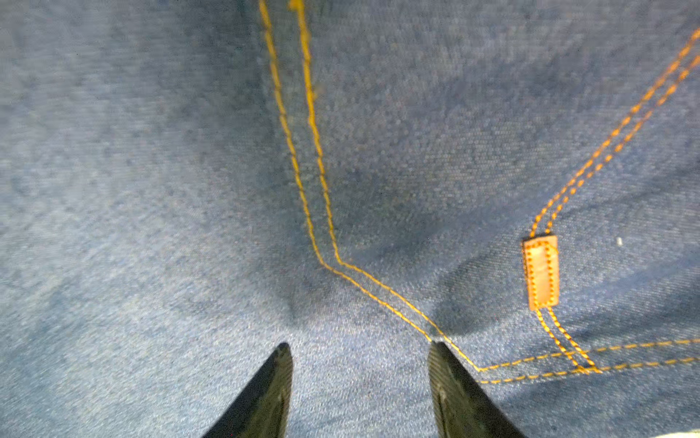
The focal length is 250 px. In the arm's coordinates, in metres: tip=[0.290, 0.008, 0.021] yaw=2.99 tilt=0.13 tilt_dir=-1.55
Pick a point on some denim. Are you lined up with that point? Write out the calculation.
Denim: pixel (164, 272)
Going straight down, the gripper lands at: (356, 325)
Gap right in the image ≈ -0.079 m
Gap up in the image ≈ 0.026 m
Image right, in the arm's axes = (cos(yaw), sin(yaw)) = (cos(2.99), sin(2.99)) = (-0.989, 0.151)
Image up, in the arm's axes = (-sin(yaw), cos(yaw)) = (-0.151, -0.989)
Move = gap right · image right + gap up · image up = -0.079 · (-0.989, 0.151) + 0.026 · (-0.151, -0.989) = (0.074, -0.038) m
Target = tip + move = (0.290, 0.008) + (0.074, -0.038) = (0.364, -0.030) m
Distance to move = √(0.074² + (-0.038)²) = 0.083 m
Lined up (within 0.02 m)? 0.083 ≥ 0.02, so no
